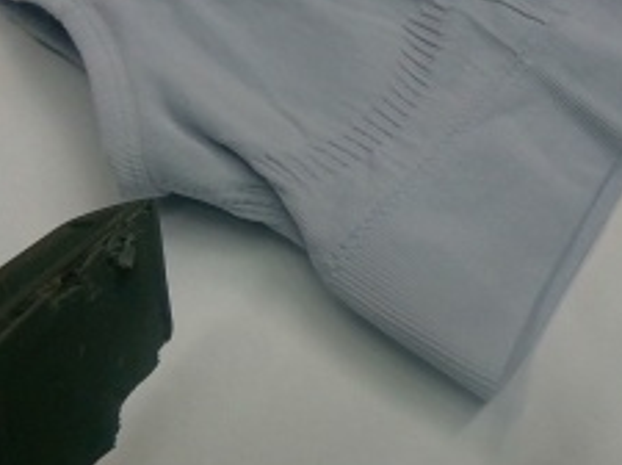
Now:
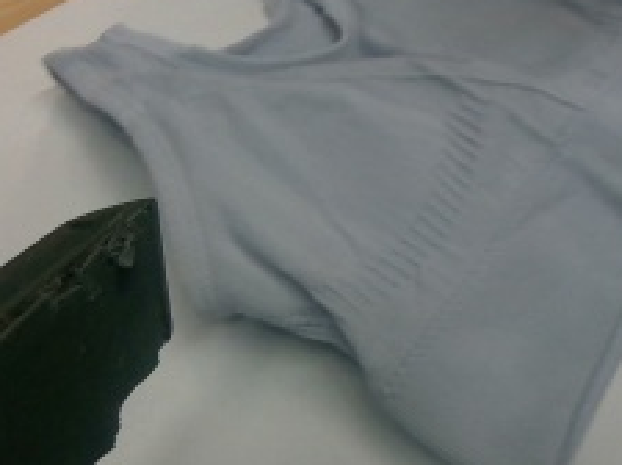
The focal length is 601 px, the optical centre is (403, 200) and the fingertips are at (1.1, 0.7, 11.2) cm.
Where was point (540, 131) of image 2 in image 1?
[502, 39]
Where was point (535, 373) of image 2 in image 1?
[494, 260]
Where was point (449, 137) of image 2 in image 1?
[407, 39]
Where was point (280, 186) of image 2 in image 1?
[224, 69]
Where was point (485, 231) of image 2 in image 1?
[443, 125]
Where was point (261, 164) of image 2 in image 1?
[204, 48]
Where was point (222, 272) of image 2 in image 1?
[153, 140]
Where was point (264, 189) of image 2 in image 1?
[206, 69]
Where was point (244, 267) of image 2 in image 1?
[178, 136]
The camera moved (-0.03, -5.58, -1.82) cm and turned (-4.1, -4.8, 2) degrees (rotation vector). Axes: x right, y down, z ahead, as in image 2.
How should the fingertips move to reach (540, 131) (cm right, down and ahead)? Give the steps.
Match in image 1: (502, 39)
Lens distortion: small
Corrected for the turn = (502, 39) rotated by (4.1, 4.8, -2) degrees = (551, -16)
Parallax in y = -16 − 131 = -147 px
Pixels from centre = -16 − 200 = -216 px
Depth = (focal length × move down − pixels from centre × move ahead) ÷ parallax = (601 × (-5.58) − (-216) × (-1.82)) ÷ (-147) = (-3353.58 − 393.12) ÷ (-147) = -3746.7 ÷ (-147) = 25.5 cm
Right of the camera = (x − centre x) × depth ÷ focal length = (540 − 403) × 25.5 ÷ 601 = 5.8 cm
Down from the camera = (y − centre y) × depth ÷ focal length = (131 − 200) × 25.5 ÷ 601 = -2.9 cm
From the fingertips = (right, down, depth) − fingertips = (5.8, -2.9, 25.5) − (1.1, 0.7, 11.2) = (4.7, -3.6, 14.3) cm
Would closing now pinch that exact spot? no
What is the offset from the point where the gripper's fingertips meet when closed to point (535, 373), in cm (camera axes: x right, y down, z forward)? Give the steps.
Match in image 1: (494, 260)
Lens distortion: small
Corrected for the turn = (494, 260) rotated by (4.1, 4.8, -2) degrees = (547, 213)
Parallax in y = 213 − 373 = -160 px
Pixels from centre = 213 − 200 = 13 px
Depth = (focal length × move down − pixels from centre × move ahead) ÷ parallax = (601 × (-5.58) − 13 × (-1.82)) ÷ (-160) = (-3353.58 − (-23.66)) ÷ (-160) = -3329.92 ÷ (-160) = 20.8 cm
Right of the camera = (x − centre x) × depth ÷ focal length = (535 − 403) × 20.8 ÷ 601 = 4.6 cm
Down from the camera = (y − centre y) × depth ÷ focal length = (373 − 200) × 20.8 ÷ 601 = 6.0 cm
From the fingertips = (right, down, depth) − fingertips = (4.6, 6.0, 20.8) − (1.1, 0.7, 11.2) = (3.5, 5.3, 9.6) cm
Would closing now pinch that exact spot? no
